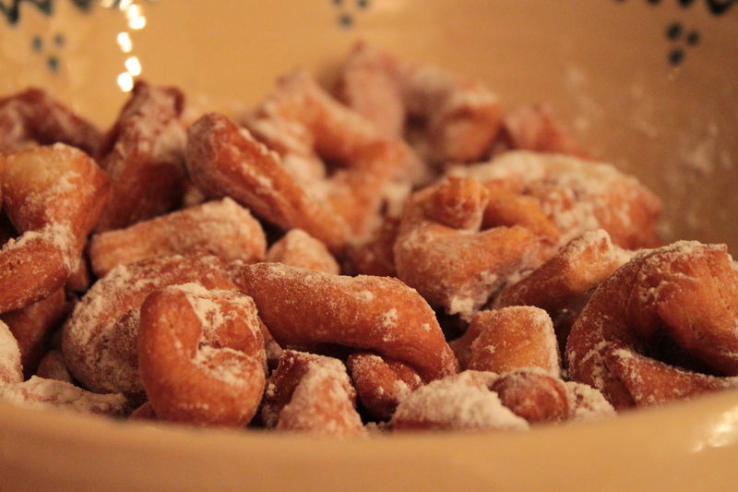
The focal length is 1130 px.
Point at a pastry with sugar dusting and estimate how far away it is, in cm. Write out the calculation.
Location: (349, 315)
Edge pixels: (234, 280), (450, 350)
Size in the image = sqrt((450 - 234)^2 + (350 - 280)^2) = 227 px
Real size ≈ 6.0 cm
Depth = focal length * real size / size in the image = 1130 * 6.0 / 227 = 29.9 cm
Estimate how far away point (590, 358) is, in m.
0.297
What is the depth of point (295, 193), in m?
0.369
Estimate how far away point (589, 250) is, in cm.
32.5
